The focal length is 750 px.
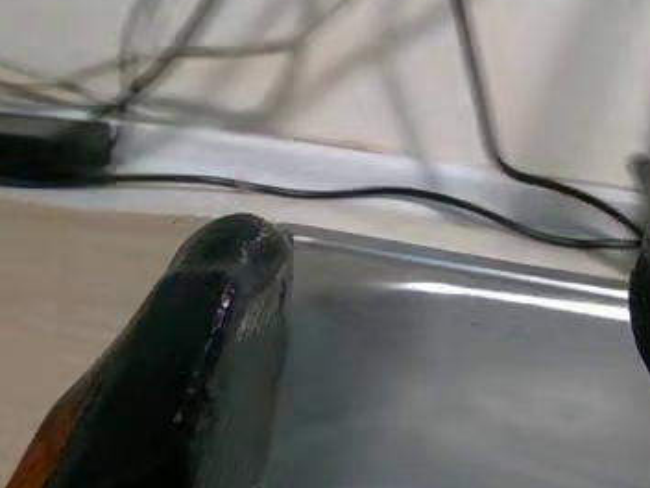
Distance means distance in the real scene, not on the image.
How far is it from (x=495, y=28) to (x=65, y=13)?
0.963 ft

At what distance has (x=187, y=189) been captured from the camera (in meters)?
0.505

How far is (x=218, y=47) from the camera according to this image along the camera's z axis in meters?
0.498

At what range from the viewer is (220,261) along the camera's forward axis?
0.084m

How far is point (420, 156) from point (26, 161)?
10.09 inches

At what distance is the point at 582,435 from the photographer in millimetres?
420

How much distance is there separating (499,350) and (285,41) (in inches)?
9.50

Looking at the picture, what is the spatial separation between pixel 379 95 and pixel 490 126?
7.7 centimetres

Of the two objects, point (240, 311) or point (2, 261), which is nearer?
point (240, 311)

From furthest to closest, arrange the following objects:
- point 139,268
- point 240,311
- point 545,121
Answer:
point 545,121
point 139,268
point 240,311

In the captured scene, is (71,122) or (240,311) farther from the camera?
(71,122)

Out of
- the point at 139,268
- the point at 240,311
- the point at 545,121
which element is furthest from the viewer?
the point at 545,121

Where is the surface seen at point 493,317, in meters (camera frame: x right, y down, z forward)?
(0.094, 0.041, 0.409)

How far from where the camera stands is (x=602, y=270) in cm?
43.1

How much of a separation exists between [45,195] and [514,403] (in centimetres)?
31.8

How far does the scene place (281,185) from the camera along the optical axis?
0.509 meters

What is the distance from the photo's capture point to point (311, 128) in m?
0.511

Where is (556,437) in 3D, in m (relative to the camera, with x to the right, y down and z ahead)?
(0.134, 0.112, 0.424)

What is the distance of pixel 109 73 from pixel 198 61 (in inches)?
2.53

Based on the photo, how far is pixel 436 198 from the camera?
1.600 feet

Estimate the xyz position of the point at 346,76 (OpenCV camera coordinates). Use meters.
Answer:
(0.014, -0.111, 0.489)

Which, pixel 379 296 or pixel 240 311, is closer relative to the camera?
pixel 240 311

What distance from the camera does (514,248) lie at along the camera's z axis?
17.90 inches
